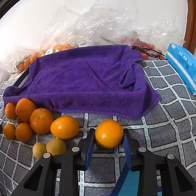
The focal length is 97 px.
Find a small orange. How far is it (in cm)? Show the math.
Pixel: (109, 133)
Endpoints: (103, 147), (115, 120)
Size in the image = √((115 - 103)² + (147 - 120)²) = 30 px
Physical size ≈ 3.3 cm
Depth = focal length × physical size / size in the image = 97 × 3.3 / 30 = 10.7 cm
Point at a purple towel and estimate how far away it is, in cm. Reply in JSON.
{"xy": [85, 81], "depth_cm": 18.8}
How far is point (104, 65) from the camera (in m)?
0.221
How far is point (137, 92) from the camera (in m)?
0.118
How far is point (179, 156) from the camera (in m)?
0.087
